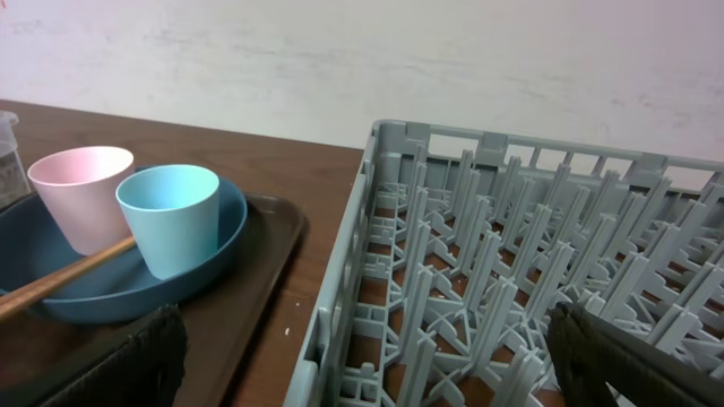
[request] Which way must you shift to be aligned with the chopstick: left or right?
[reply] left
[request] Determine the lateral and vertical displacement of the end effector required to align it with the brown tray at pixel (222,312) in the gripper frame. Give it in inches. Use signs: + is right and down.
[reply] -4, 5
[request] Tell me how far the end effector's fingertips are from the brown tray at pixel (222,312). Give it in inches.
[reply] 10
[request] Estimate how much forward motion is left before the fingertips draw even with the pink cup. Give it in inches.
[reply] 8
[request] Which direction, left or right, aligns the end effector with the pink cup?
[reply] left
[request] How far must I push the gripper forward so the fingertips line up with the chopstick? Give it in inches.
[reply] 4
